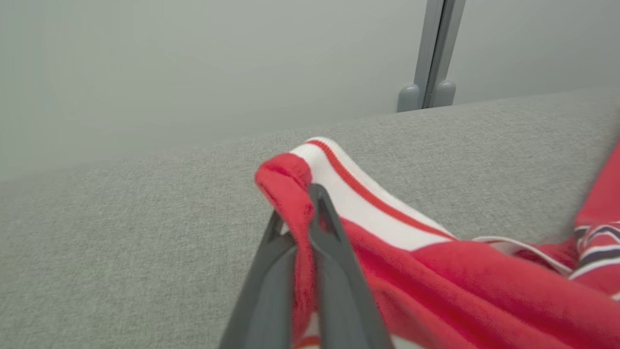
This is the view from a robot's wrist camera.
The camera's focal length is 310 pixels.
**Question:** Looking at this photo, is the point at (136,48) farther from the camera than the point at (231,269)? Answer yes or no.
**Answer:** Yes.

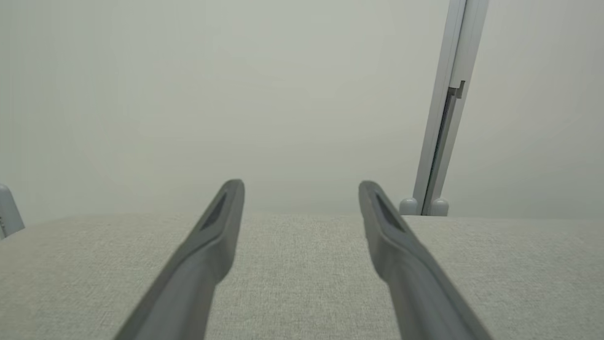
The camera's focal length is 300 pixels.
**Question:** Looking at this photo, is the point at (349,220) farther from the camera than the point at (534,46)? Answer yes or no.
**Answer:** No.

